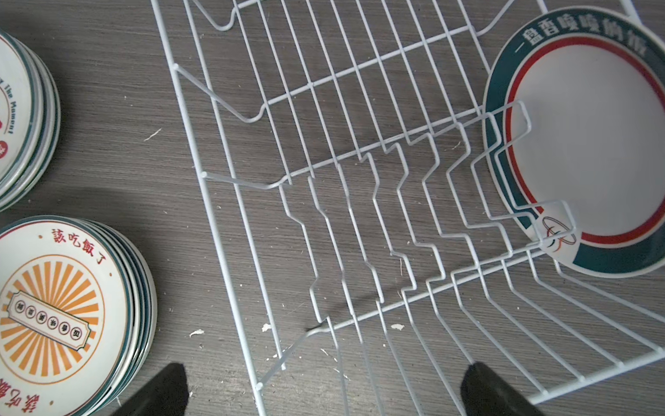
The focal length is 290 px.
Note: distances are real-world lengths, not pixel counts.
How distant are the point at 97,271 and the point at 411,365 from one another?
0.324 meters

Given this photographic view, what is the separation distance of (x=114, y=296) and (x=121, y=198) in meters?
0.110

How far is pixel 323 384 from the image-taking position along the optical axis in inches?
11.67

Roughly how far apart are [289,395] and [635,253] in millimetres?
304

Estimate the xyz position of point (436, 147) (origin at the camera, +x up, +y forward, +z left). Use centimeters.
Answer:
(6.0, 31.1, -11.1)

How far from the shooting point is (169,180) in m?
0.330

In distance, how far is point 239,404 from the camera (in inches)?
11.80

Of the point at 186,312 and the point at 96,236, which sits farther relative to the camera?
the point at 186,312

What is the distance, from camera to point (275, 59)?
0.333 metres

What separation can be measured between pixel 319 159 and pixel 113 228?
0.246 m

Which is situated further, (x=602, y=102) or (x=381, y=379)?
(x=381, y=379)

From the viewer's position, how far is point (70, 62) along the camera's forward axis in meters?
0.353

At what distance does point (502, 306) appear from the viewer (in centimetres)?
29.3

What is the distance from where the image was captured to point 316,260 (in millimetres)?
309

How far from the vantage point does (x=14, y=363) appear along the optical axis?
0.276 metres

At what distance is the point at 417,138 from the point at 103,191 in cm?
36.1

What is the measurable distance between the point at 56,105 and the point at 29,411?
11.30 inches

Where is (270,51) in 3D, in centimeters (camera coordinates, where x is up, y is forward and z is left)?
(16.8, 33.6, 7.2)

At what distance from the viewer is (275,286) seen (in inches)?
12.19

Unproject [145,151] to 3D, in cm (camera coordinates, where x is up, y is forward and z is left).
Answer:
(6.1, 33.5, 21.8)
